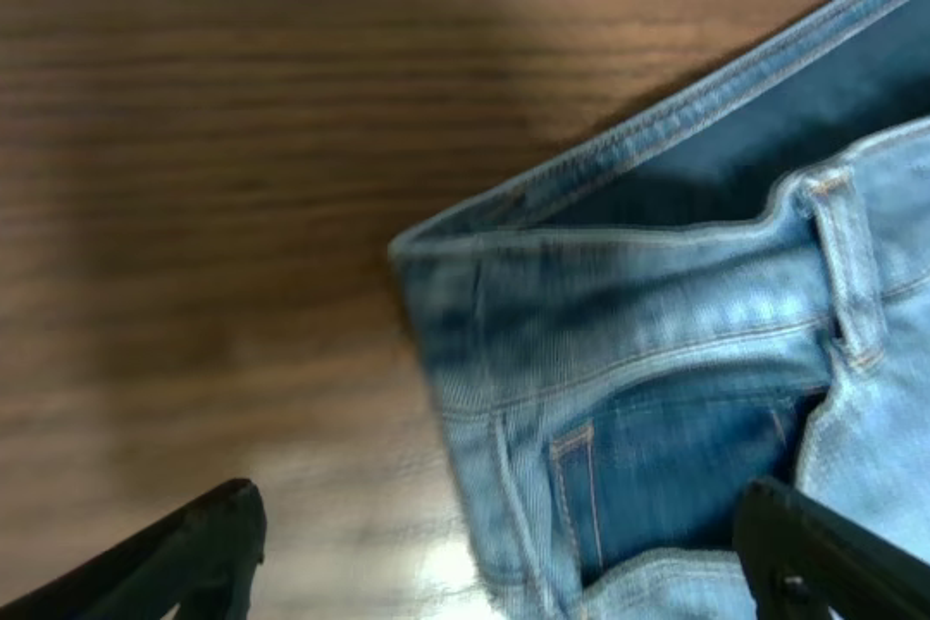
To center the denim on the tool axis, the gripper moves 0.056 metres to the right and 0.015 metres up.
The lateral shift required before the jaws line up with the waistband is 0.013 metres to the right.
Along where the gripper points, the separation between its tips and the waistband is 0.047 metres.
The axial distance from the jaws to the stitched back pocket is 0.040 metres.
